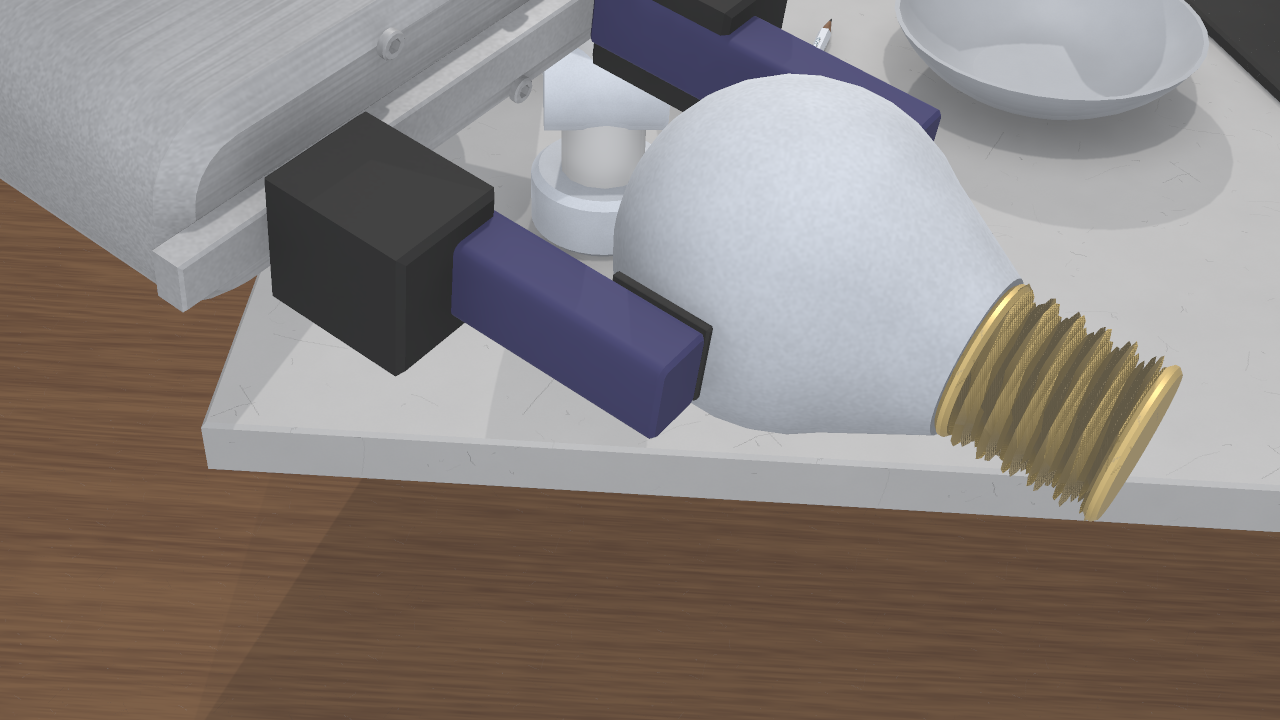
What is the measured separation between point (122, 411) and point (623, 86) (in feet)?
4.279

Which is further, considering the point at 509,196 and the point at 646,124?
the point at 509,196

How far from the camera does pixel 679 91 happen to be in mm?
294

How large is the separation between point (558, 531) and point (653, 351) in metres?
1.637

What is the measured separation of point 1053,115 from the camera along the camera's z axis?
3.197ft

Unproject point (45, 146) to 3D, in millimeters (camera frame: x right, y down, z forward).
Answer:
(-87, -31, 248)

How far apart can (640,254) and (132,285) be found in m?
2.026

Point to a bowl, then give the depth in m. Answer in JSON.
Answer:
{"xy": [1057, 51], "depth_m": 1.067}

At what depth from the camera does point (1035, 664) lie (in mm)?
1732

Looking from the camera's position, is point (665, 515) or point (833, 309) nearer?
point (833, 309)

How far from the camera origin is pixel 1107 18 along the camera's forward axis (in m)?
1.076

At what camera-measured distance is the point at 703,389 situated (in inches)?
9.64

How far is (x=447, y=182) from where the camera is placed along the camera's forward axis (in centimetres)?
24.2

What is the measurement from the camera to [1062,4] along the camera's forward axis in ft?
3.571

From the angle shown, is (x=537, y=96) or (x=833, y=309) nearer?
(x=833, y=309)

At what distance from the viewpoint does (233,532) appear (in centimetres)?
183.5

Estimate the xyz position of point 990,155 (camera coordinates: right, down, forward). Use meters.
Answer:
(0.203, -0.118, 0.979)

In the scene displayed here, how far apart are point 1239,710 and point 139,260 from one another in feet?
5.365
